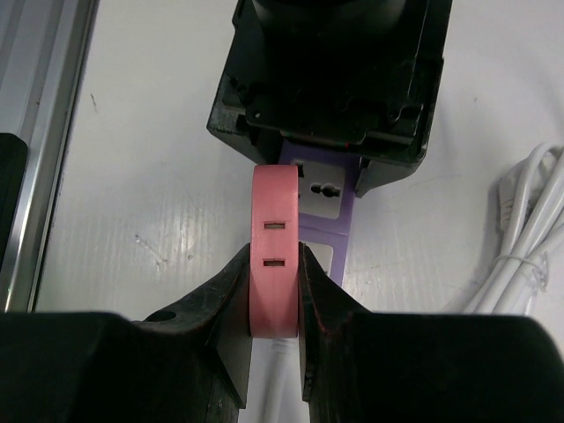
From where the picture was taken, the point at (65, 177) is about 9 in away.
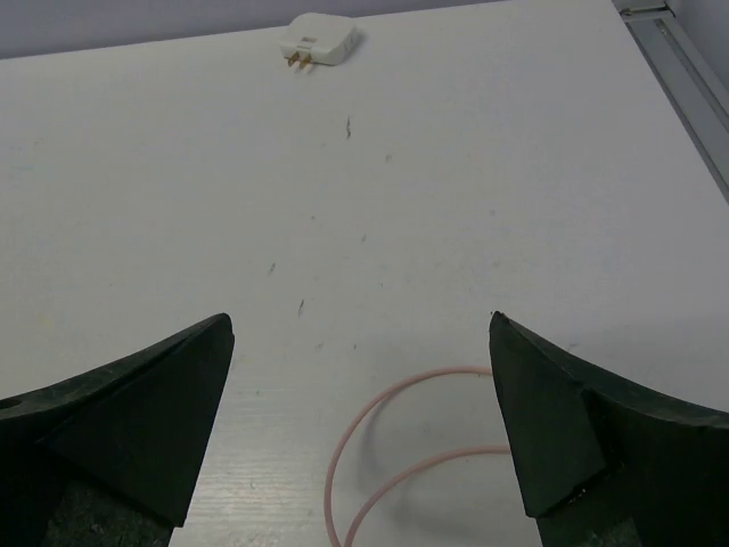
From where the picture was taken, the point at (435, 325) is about 10 in away.
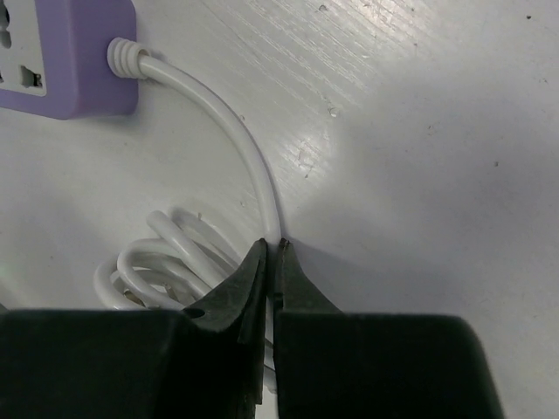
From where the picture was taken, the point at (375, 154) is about 5 in away.
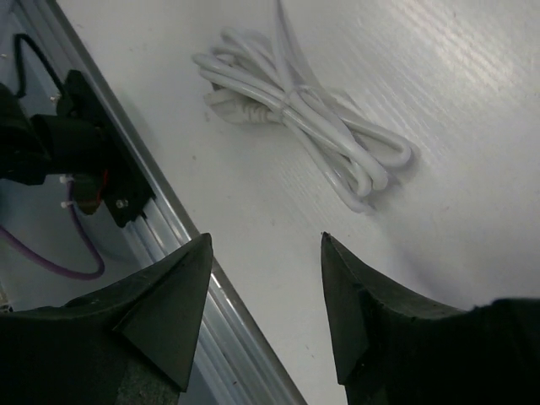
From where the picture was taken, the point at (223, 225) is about 12 in away.
